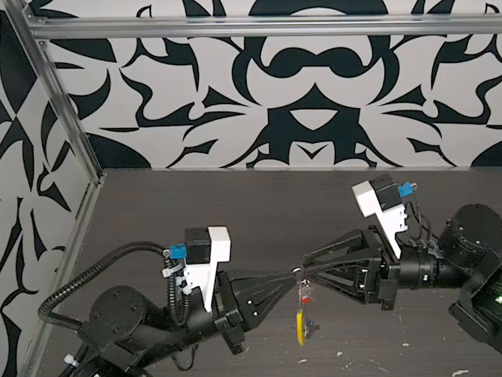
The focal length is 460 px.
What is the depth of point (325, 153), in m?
1.24
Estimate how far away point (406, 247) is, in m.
0.54
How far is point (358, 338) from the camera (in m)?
0.93
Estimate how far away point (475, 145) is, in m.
1.22
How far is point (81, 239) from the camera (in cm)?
112.2
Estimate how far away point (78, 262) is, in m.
1.08
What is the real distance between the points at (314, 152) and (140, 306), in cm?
85.1
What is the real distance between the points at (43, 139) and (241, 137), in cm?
45.9
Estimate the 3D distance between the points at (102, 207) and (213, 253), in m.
0.83
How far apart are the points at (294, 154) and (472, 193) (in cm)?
49.1
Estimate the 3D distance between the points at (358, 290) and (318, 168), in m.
0.77
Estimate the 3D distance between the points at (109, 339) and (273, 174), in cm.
84.1
